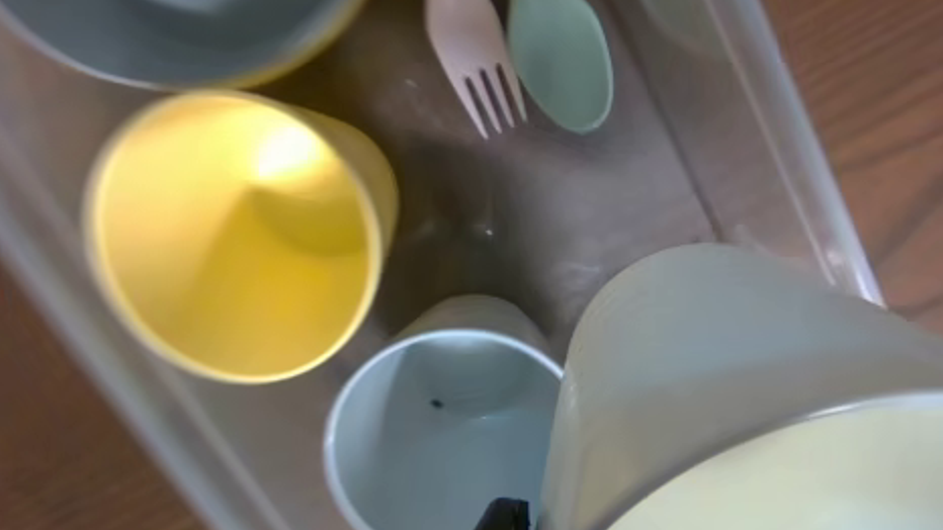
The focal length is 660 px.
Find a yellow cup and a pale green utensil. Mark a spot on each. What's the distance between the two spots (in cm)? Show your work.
Yellow cup: at (241, 215), depth: about 23.3 cm
Pale green utensil: at (561, 57), depth: about 24.1 cm
Difference across the image: about 12.9 cm
Depth difference = 24.1 - 23.3 = 0.8 cm
Distance = sqrt(difference across the image^2 + depth difference^2) = sqrt(12.9^2 + 0.8^2) = 12.9 cm
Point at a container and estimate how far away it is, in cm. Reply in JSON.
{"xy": [539, 207], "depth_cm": 25.6}
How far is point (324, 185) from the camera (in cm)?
24.6
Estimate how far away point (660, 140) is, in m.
0.250
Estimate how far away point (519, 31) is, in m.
0.239
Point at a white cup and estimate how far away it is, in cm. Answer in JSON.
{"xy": [444, 407], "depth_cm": 27.6}
